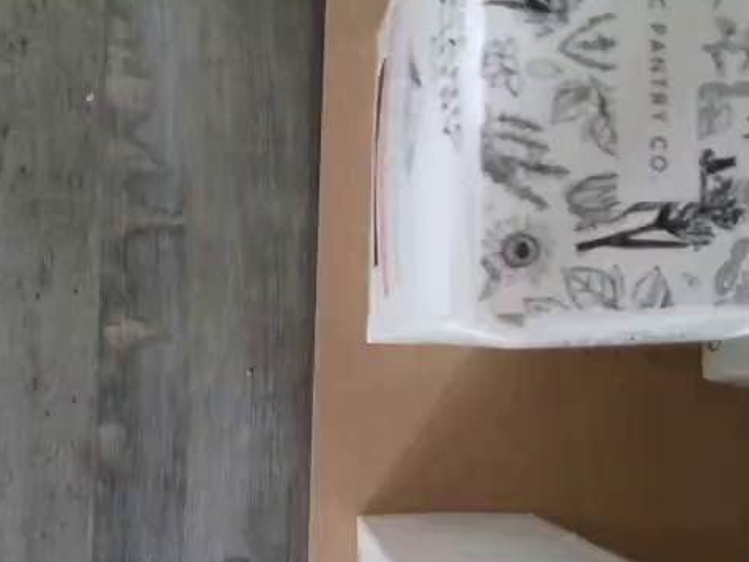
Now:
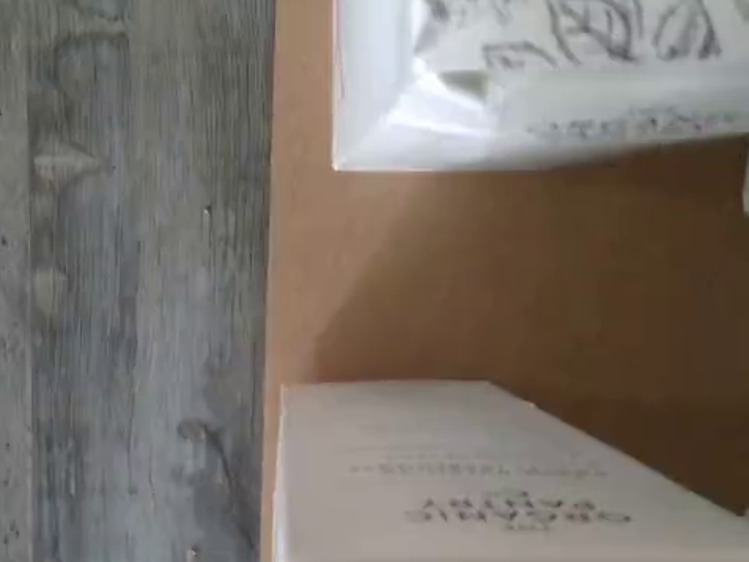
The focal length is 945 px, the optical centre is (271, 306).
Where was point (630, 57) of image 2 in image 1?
[617, 307]
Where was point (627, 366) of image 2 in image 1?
[615, 509]
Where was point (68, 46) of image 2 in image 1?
[135, 237]
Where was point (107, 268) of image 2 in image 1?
[163, 423]
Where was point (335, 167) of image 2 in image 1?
[369, 340]
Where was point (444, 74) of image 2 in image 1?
[498, 314]
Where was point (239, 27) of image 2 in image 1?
[278, 222]
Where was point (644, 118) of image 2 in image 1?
[626, 337]
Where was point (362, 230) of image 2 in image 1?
[391, 393]
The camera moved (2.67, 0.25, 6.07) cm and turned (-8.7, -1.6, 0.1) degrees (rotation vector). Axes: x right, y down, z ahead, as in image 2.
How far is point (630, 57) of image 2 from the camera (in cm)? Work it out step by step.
Match in image 1: (617, 307)
Lens distortion: small
Corrected for the turn = (617, 307) rotated by (8.7, 1.6, -0.1) degrees = (651, 161)
Shift in y = 161 - 57 = 104 px
Pixels from centre = 161 - 306 = -145 px
Depth = (focal length · move down - pixels from centre · move ahead) / shift = (945 · 0.25 - (-145) · 6.07) / 104 = (236.25 - (-880.15)) / 104 = 1116.4 / 104 = 10.7 cm
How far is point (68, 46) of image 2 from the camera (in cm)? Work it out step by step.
Match in image 1: (135, 237)
Lens distortion: small
Corrected for the turn = (135, 237) rotated by (8.7, 1.6, -0.1) degrees = (159, 91)
Shift in x = 159 - 68 = 91 px
Pixels from centre = 159 - 271 = -112 px
Depth = (focal length · move right - pixels from centre · move ahead) / shift = (945 · 2.67 - (-112) · 6.07) / 91 = (2523.15 - (-679.84)) / 91 = 3202.99 / 91 = 35.2 cm
